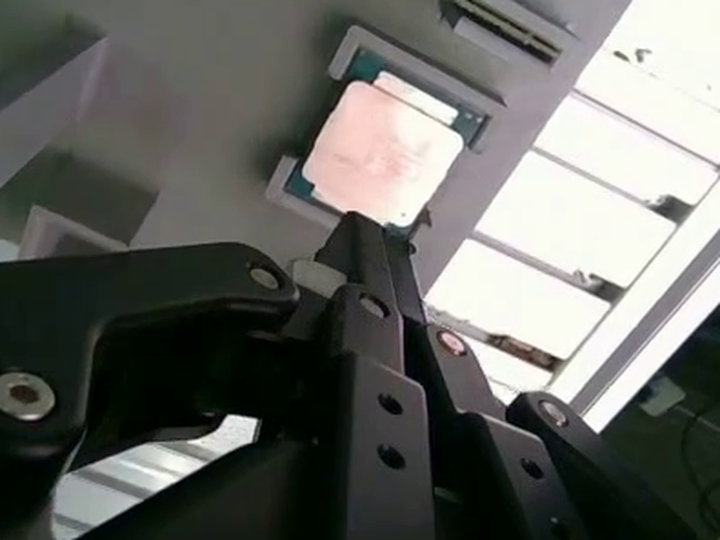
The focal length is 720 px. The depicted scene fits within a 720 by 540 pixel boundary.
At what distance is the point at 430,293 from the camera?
0.952 ft

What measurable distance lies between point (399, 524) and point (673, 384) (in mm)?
1385

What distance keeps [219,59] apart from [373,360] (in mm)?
167

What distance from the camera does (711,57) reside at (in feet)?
0.81

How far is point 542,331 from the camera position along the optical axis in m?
0.30

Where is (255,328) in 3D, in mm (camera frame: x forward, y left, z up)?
(108, 16, -9)

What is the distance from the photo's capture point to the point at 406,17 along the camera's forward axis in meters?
0.23

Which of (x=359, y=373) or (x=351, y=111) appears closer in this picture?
(x=359, y=373)

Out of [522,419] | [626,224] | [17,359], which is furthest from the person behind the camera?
[626,224]

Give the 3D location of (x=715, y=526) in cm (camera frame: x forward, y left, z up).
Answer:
(155.9, -76.0, -55.0)

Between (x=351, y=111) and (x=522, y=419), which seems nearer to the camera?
(x=522, y=419)

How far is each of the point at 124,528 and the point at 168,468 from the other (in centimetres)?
29.1

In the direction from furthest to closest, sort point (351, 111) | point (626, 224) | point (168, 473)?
1. point (168, 473)
2. point (626, 224)
3. point (351, 111)

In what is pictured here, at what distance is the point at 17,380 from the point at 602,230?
24.3 cm

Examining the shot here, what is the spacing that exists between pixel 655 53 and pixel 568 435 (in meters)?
0.18

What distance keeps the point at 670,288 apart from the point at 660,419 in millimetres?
1228

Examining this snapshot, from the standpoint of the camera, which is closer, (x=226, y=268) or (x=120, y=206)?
(x=226, y=268)

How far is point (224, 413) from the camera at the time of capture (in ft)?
0.36

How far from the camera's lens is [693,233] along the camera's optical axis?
0.28 meters

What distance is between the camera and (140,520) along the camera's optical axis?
0.222ft

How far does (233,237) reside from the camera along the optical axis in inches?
10.64

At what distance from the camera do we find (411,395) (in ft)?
0.32

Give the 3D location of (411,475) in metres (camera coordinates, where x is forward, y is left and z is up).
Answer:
(0.082, -0.006, -0.023)
